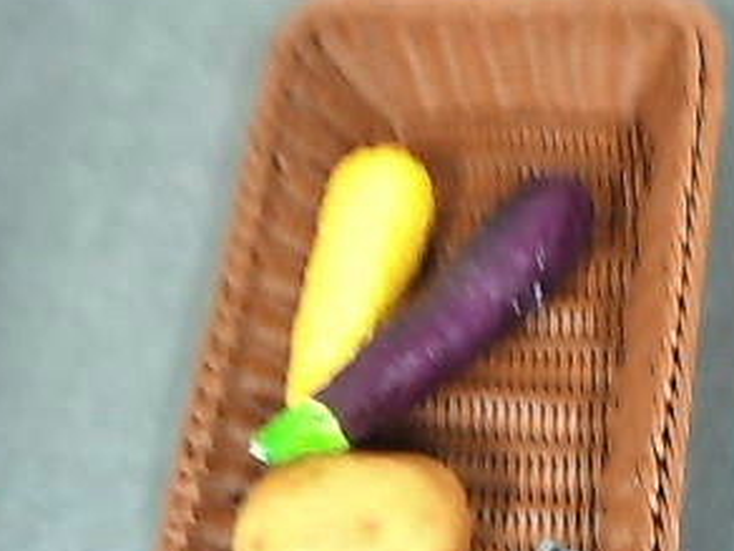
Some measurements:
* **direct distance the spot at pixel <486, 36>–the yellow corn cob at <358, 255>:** 109 mm.
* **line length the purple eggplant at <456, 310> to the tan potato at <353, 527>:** 89 mm.
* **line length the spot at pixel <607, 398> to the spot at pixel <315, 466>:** 123 mm.
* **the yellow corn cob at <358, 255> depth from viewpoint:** 462 mm.
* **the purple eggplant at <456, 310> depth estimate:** 430 mm.
